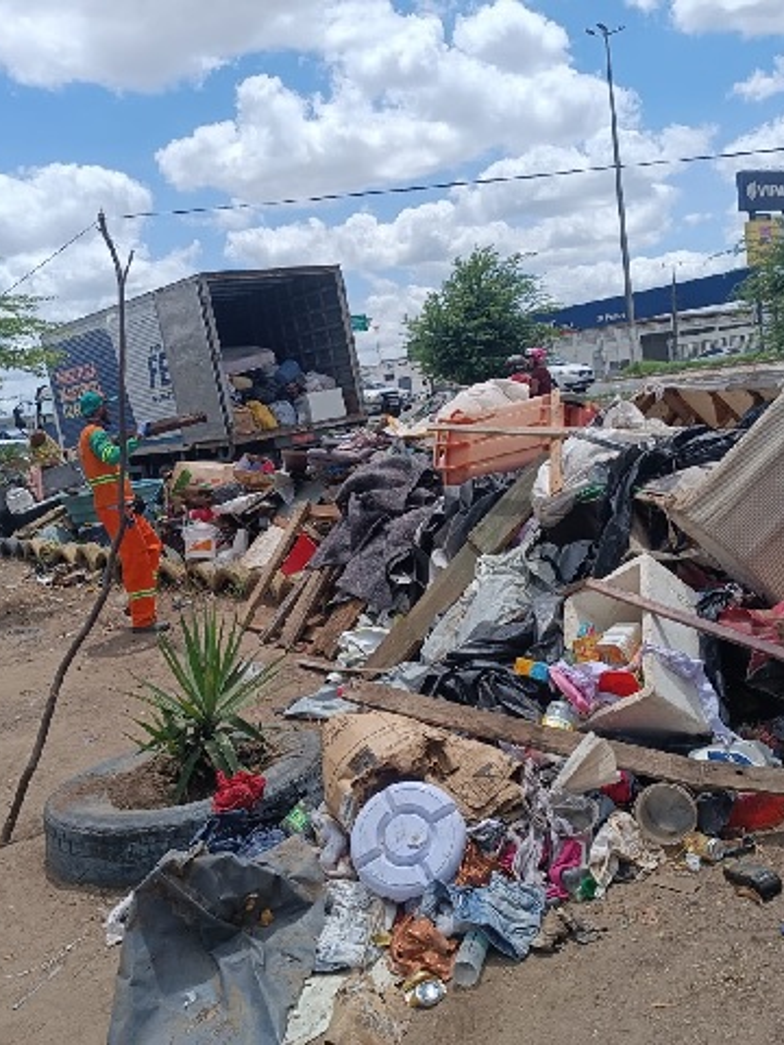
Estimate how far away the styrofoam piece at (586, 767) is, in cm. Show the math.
Opposite edges: (554, 780), (620, 780)
Physical size ~ 24.9 cm
Size in the image = 620 - 554 = 66 px
Focal length ~ 1070 px
Distance from the camera = focal length * physical size / size in the image = 1070 * 24.9 / 66 = 403.7 cm
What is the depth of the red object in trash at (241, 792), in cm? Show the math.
Opposite edges: (212, 793), (264, 793)
Physical size ~ 19.8 cm
Size in the image = 264 - 212 = 52 px
Distance from the camera = focal length * physical size / size in the image = 1070 * 19.8 / 52 = 407.4 cm
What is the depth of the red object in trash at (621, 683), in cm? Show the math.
Opposite edges: (597, 684), (641, 684)
Physical size ~ 19.1 cm
Size in the image = 641 - 597 = 44 px
Distance from the camera = focal length * physical size / size in the image = 1070 * 19.1 / 44 = 464.5 cm
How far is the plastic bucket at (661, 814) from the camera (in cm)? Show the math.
Opposite edges: (665, 782), (665, 847)
Physical size ~ 24.1 cm
Size in the image = 847 - 782 = 65 px
Distance from the camera = focal length * physical size / size in the image = 1070 * 24.1 / 65 = 396.7 cm
